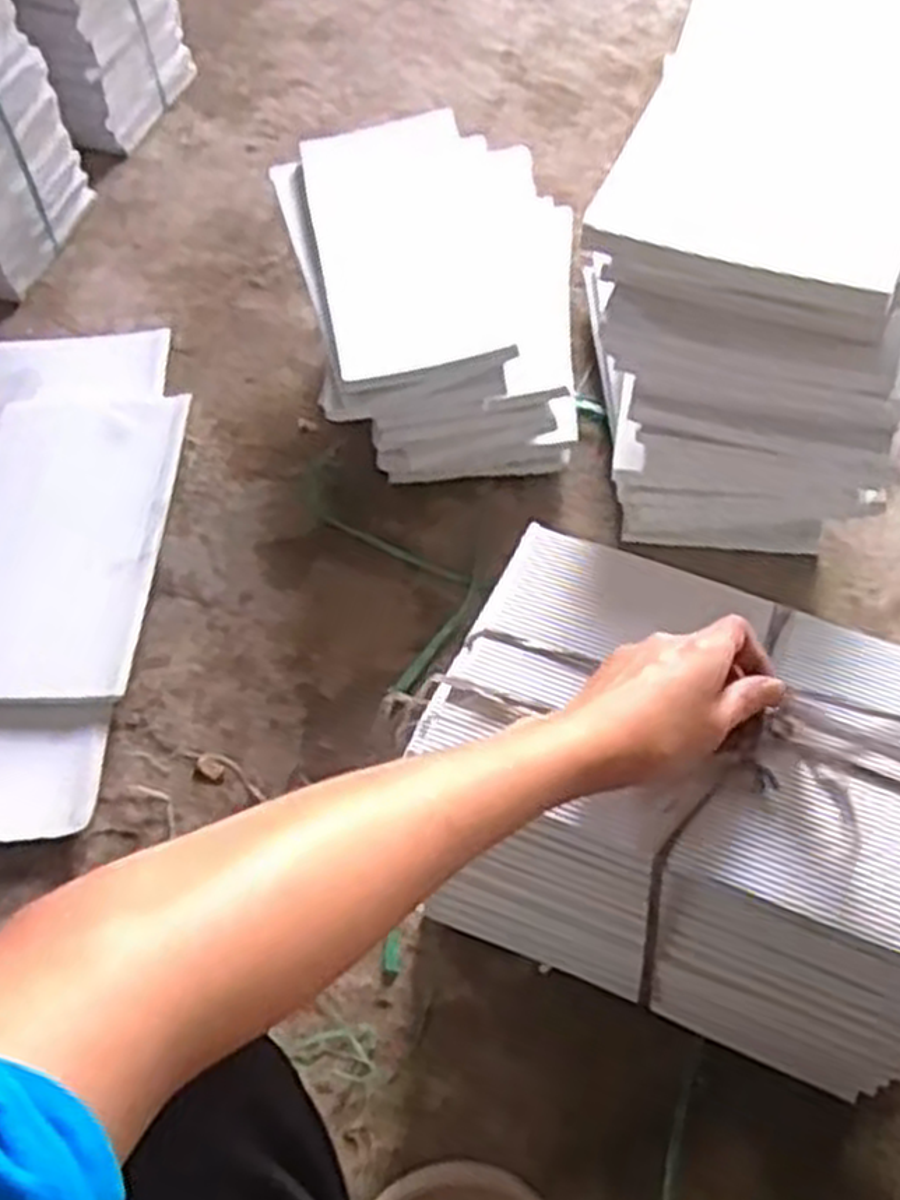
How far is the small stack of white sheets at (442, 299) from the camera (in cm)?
89.0
